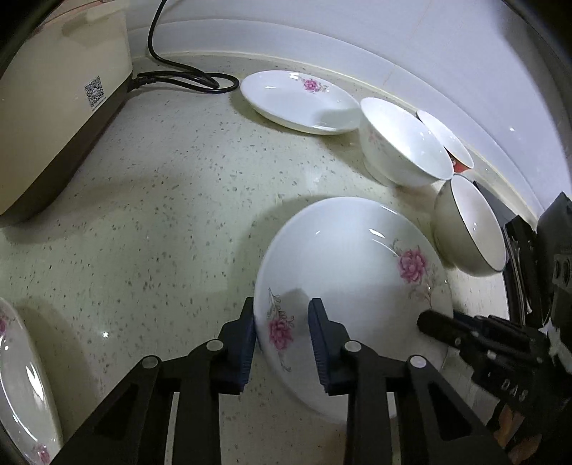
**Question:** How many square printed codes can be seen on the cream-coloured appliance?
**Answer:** There is one square printed code.

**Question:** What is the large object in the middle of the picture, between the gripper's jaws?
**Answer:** It is a white plate with pink flowers on it.

**Question:** How far from the camera would you say the flower plate located at (354, 286) is?
**Answer:** 6.1 inches

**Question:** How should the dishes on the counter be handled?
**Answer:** Gently, so they don't chip.

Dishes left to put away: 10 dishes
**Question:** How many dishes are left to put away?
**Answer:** 10 dishes

**Question:** How far does the white bowl located at (404, 143) lie from the point of view of this shot?
**Answer:** 8.4 inches

